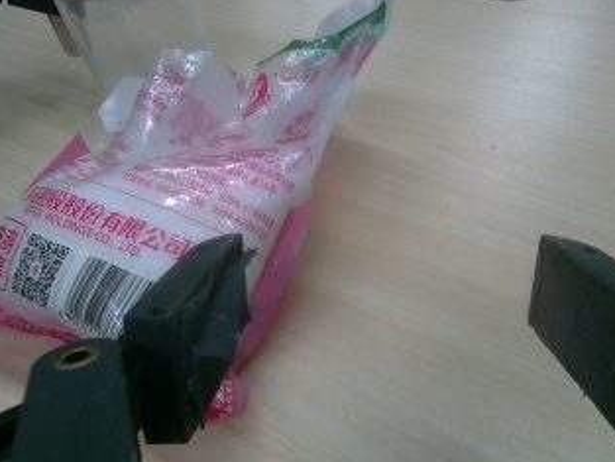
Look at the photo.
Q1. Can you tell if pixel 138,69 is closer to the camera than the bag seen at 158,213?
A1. no

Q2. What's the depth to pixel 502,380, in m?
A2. Looks like 0.148 m.

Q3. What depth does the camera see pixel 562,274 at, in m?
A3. It's 0.083 m away.

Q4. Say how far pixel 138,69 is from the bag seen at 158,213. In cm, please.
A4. Close to 13.8 cm.

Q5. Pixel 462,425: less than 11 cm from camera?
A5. no

